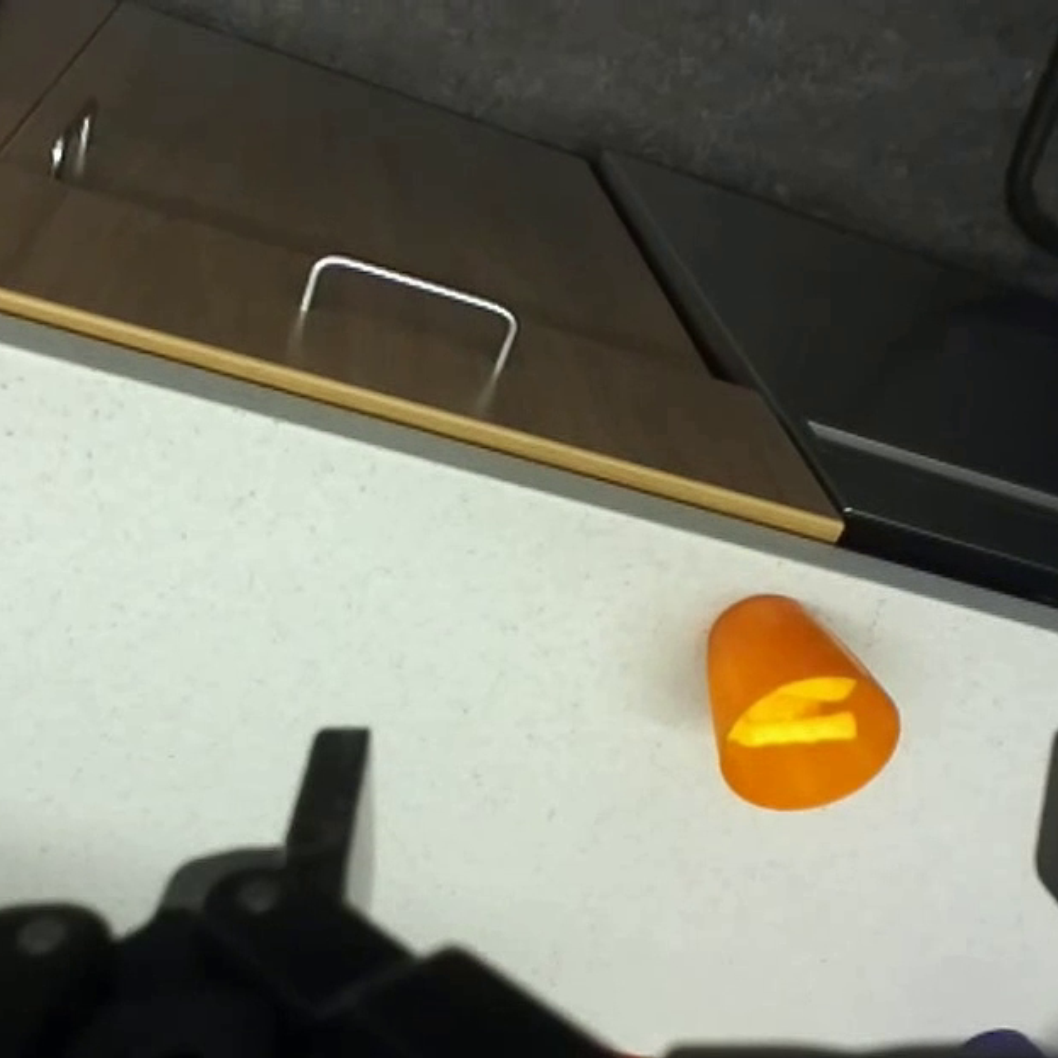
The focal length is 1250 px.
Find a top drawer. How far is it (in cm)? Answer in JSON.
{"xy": [250, 141], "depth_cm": 89.0}
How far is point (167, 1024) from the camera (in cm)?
11.3
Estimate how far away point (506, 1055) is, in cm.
8.8
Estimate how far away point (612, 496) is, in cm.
57.9
